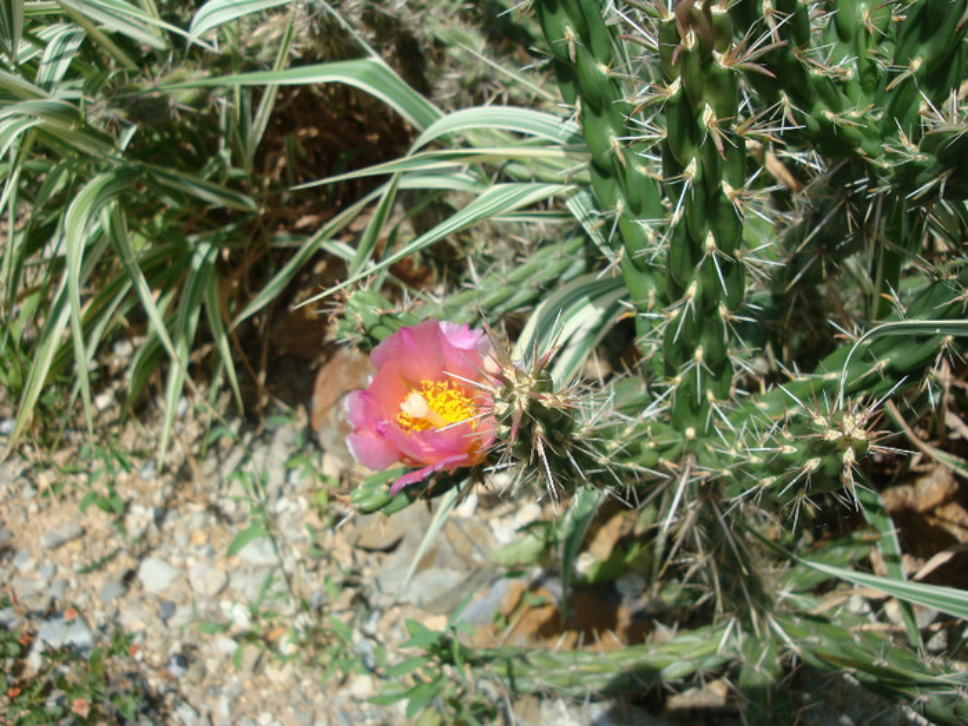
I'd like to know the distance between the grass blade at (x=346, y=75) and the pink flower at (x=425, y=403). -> 183 mm
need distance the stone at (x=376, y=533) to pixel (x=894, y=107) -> 334 mm
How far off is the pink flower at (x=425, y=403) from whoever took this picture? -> 386 mm
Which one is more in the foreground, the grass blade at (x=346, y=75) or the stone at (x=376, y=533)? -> The grass blade
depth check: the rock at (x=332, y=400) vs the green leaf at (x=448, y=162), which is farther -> The rock
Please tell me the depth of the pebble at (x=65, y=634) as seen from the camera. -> 548 mm
